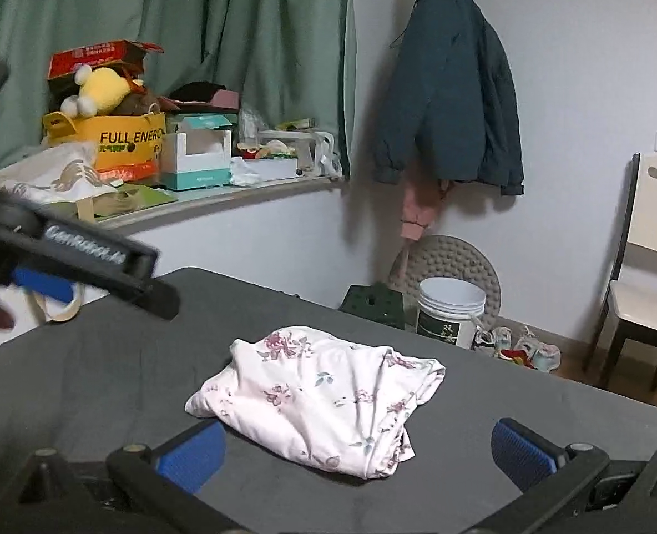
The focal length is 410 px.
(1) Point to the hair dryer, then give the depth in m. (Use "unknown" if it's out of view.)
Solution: unknown
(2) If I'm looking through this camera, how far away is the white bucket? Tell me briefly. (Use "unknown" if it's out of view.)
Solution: Close to 1.37 m.
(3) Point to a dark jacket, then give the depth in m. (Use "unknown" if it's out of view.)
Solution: (452,101), 1.20 m
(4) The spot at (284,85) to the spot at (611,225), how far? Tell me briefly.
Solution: Just about 1.30 m.
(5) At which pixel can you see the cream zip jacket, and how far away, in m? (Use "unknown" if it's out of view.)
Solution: unknown
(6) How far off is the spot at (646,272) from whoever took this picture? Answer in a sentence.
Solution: Its depth is about 1.25 m.
